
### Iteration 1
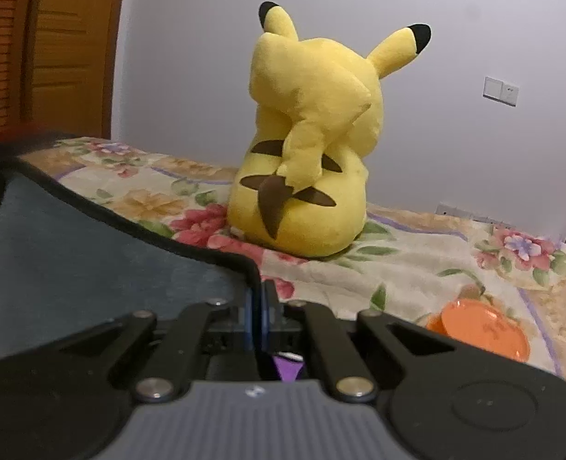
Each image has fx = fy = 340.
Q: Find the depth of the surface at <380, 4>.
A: It's roughly 118.7cm from the lens.

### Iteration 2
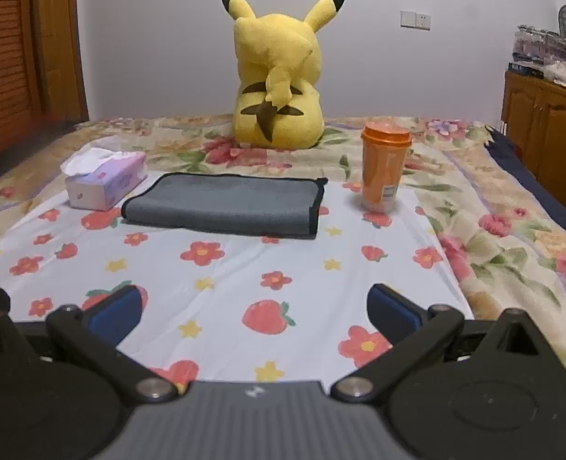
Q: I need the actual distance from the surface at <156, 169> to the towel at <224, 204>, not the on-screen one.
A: My estimate is 32.3cm.
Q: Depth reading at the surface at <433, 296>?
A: That's 36.7cm.
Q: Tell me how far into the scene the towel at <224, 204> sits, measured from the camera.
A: Maybe 51.8cm.
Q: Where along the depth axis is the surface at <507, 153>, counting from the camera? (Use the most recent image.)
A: The depth is 86.8cm.
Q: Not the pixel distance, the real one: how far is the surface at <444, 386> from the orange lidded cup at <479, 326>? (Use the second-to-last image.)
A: 16.9cm or so.
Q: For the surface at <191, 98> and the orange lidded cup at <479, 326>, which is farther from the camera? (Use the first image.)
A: The surface at <191, 98>, by depth.
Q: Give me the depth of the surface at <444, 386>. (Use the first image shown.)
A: Roughly 5.6cm from the viewpoint.
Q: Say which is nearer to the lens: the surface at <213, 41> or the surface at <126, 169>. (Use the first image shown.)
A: The surface at <126, 169> is nearer.
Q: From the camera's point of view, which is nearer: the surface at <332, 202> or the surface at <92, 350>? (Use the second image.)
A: That would be the surface at <92, 350>.
